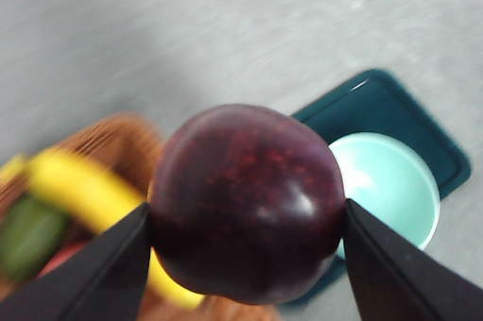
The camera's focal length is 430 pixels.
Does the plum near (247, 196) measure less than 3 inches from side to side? Yes
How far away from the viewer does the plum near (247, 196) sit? Approx. 3.8 inches
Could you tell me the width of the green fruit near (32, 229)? Approx. 1.9 inches
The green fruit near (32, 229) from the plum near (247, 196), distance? Approx. 12.8 inches
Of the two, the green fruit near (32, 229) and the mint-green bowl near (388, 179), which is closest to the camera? The green fruit
